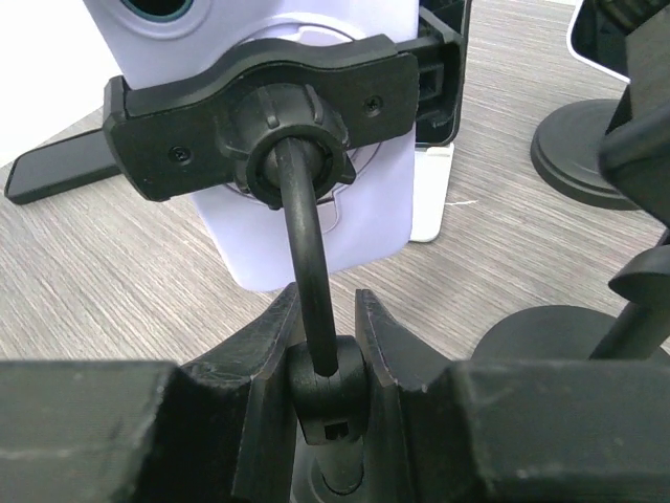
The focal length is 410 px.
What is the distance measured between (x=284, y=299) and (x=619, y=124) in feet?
0.96

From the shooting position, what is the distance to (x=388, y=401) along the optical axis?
2.47 inches

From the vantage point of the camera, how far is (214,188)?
0.398 feet

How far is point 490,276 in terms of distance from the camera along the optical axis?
27.1 centimetres

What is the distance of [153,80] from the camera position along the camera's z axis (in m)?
0.10

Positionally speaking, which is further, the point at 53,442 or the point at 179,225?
the point at 179,225

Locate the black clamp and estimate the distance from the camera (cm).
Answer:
(273, 114), 8.7 cm

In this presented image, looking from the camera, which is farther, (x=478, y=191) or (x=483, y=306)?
(x=478, y=191)

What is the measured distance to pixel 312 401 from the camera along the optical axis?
0.09 m

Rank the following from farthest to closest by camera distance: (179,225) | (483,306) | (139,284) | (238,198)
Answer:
(179,225) > (139,284) > (483,306) > (238,198)

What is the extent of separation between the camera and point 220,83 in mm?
90

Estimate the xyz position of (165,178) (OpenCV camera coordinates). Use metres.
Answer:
(-0.042, -0.018, 0.100)

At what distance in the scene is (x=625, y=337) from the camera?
0.15 m

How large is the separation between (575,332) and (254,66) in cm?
21.7

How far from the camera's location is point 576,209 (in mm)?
293

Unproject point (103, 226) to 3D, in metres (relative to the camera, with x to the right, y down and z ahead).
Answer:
(-0.205, -0.021, 0.358)

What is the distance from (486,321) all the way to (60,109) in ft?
1.85

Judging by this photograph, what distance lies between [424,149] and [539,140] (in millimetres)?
110
